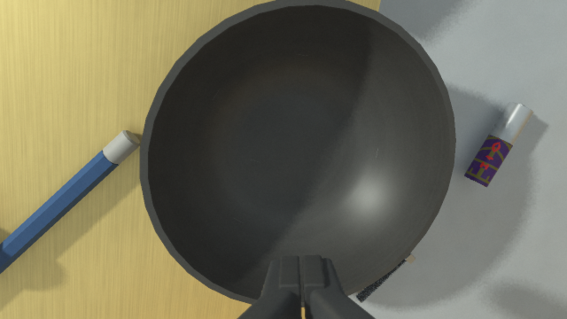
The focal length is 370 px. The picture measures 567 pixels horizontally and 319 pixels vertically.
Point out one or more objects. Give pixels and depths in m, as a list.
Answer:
- bowl (297, 146): 0.195 m
- pencil (67, 197): 0.174 m
- bolt (376, 285): 0.230 m
- battery (499, 143): 0.211 m

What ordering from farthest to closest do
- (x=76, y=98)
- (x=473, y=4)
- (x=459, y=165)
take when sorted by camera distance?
(x=459, y=165) > (x=473, y=4) > (x=76, y=98)

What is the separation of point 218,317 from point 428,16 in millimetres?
209

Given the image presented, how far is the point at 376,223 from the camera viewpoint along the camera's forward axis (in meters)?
0.191

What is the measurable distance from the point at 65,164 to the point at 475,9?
0.227 meters

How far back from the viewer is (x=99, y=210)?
0.189 m

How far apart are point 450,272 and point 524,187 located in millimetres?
74

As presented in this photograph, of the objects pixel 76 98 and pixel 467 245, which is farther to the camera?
pixel 467 245

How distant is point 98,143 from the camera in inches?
7.06

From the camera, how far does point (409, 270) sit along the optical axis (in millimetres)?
241

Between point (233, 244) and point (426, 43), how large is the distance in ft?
0.483

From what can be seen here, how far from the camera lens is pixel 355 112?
0.631 feet

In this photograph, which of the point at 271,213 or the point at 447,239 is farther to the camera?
the point at 447,239

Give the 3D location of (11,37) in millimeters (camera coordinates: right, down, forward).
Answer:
(-119, -53, 160)

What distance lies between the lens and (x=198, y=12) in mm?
171

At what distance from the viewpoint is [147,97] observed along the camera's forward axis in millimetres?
178

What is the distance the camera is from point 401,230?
18.1 centimetres

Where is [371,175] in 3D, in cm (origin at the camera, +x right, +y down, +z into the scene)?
(4.8, 0.8, 19.8)
